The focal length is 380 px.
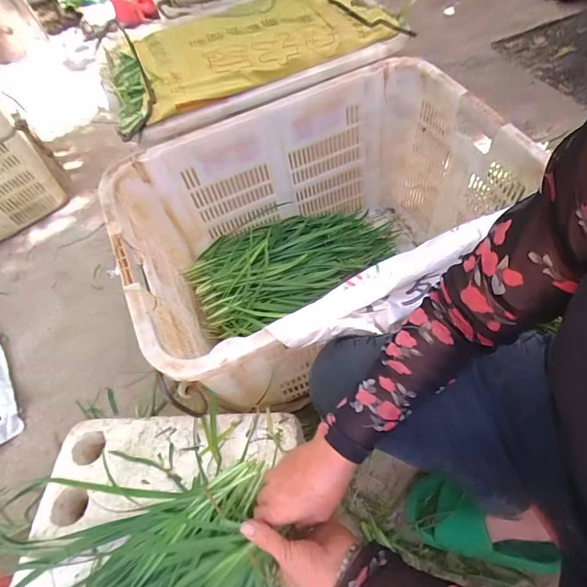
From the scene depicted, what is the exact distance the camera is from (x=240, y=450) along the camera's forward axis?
0.549m

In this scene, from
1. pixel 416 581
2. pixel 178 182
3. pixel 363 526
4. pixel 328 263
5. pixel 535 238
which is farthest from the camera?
pixel 328 263

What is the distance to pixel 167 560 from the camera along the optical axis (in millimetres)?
420

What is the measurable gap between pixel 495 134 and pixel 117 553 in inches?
33.67

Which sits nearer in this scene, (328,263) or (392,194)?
(328,263)

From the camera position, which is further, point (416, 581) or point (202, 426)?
point (202, 426)

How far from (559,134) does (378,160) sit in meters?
0.659

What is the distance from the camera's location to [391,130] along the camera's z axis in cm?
90.7

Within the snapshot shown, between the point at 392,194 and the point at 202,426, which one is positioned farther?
the point at 392,194

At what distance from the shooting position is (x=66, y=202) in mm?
1211

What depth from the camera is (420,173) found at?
0.934 m

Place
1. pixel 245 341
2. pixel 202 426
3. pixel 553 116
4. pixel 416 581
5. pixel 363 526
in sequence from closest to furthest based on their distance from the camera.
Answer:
pixel 416 581 < pixel 245 341 < pixel 202 426 < pixel 363 526 < pixel 553 116

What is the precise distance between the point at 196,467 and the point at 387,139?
0.812 meters

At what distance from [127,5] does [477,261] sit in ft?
6.331

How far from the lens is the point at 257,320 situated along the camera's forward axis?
788 millimetres

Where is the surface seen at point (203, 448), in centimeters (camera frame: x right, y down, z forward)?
(-13.2, 23.1, 55.7)

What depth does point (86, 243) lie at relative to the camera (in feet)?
3.747

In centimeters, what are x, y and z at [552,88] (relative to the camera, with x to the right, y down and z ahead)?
(91.4, -71.9, 133.5)

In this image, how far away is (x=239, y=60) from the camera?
80.0 cm

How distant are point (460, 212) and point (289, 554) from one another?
74.8 centimetres

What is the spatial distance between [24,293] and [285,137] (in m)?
0.801

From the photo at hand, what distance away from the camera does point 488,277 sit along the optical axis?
0.991 ft

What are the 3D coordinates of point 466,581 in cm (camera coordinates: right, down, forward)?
(28.9, 48.0, 58.2)
